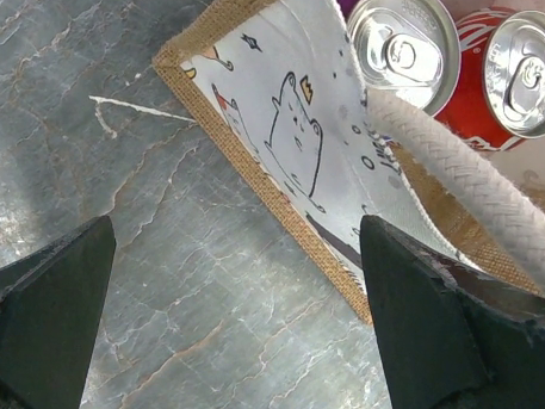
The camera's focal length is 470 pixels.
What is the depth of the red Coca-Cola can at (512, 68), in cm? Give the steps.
Physical size ≈ 6.0 cm
Edge pixels: (494, 150), (526, 11)
Size in pixels = sqrt((526 - 494)^2 + (150 - 11)^2) = 143 px
Depth = focal length * physical size / size in pixels = 470 * 6.0 / 143 = 19.7 cm
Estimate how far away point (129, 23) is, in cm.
25.0
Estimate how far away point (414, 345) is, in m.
0.101
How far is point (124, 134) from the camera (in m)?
0.252
